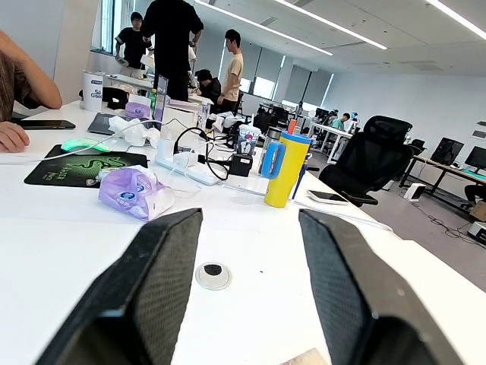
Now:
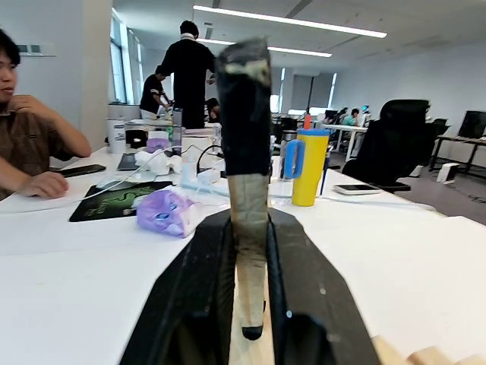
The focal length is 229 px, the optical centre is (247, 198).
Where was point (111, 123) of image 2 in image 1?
[88, 77]
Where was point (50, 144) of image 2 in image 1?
[16, 88]
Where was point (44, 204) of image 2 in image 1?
[0, 158]
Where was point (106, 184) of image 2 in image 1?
[72, 147]
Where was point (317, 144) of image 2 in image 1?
[297, 150]
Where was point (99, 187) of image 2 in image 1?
[63, 148]
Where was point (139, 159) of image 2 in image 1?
[113, 124]
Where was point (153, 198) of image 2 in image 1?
[119, 174]
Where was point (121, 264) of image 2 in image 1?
[73, 241]
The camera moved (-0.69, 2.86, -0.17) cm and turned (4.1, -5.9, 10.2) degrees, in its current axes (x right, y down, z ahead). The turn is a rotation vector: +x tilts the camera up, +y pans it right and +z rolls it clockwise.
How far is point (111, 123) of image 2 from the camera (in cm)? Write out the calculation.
Match in image 1: (88, 77)
Lens distortion: small
Corrected for the turn = (88, 77) rotated by (-4.1, 5.9, -10.2) degrees = (109, 129)
Shift in y = 129 - 123 = 6 px, too small to triangulate
Estimated depth ≈ 117.8 cm
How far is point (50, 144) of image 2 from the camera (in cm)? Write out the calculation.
Match in image 1: (16, 88)
Lens distortion: small
Corrected for the turn = (16, 88) rotated by (-4.1, 5.9, -10.2) degrees = (52, 152)
Shift in y = 152 - 144 = 8 px, too small to triangulate
Estimated depth ≈ 103.1 cm
